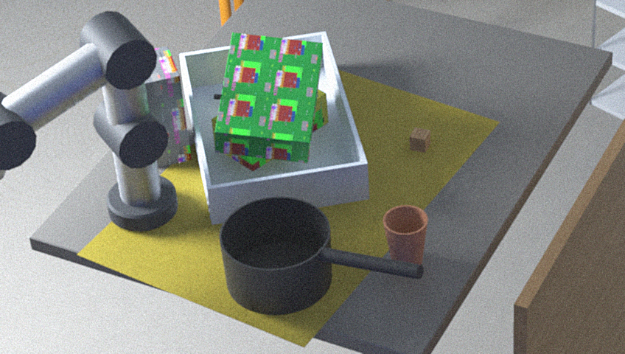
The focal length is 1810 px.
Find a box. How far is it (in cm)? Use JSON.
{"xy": [269, 98], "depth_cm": 296.4}
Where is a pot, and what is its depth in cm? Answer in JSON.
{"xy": [285, 245], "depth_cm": 287.6}
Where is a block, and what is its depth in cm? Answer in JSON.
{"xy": [419, 140], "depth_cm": 302.8}
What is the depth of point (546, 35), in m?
4.662
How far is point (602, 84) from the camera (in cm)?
448.8
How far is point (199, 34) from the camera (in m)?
4.765
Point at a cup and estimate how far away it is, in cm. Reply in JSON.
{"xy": [406, 233], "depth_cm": 276.0}
